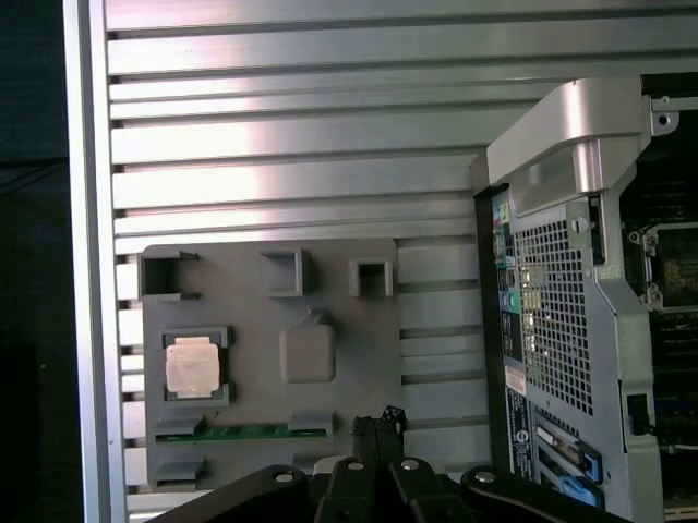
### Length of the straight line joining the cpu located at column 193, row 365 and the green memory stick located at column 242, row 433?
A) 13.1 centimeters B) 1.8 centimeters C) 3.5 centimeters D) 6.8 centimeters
D

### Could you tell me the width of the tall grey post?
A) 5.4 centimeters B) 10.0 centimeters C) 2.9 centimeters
C

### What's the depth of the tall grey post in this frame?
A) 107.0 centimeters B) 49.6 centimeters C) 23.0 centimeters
C

